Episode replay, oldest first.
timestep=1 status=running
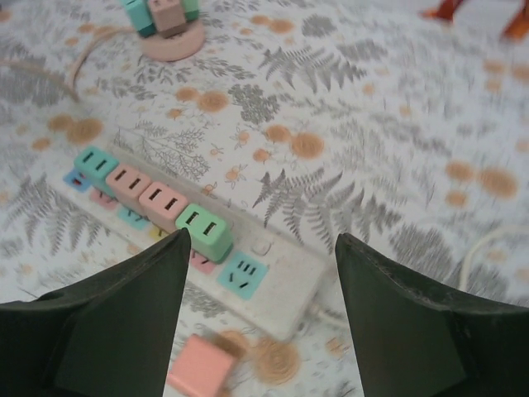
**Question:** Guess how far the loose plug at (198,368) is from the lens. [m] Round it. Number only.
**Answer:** 0.25

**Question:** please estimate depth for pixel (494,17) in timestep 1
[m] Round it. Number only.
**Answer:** 0.50

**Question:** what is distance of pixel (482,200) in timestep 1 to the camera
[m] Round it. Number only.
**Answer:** 0.35

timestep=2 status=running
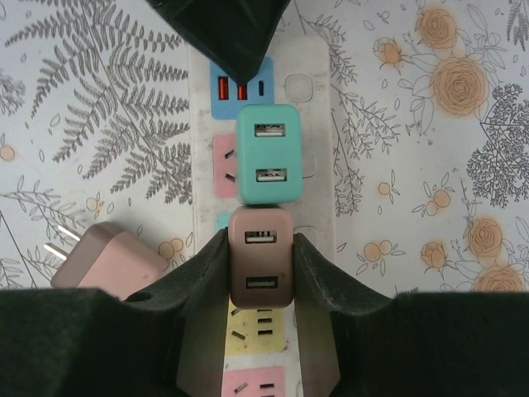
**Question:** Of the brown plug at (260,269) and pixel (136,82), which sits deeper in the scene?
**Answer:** pixel (136,82)

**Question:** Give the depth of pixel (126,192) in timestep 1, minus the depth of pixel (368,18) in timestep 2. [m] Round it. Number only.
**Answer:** 0.07

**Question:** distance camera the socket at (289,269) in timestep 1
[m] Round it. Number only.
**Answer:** 0.29

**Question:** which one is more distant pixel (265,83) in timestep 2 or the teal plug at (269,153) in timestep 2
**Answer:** pixel (265,83) in timestep 2

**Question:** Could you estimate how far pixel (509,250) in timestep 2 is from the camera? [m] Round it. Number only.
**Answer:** 0.23

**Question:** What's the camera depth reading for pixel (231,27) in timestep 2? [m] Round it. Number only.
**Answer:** 0.14

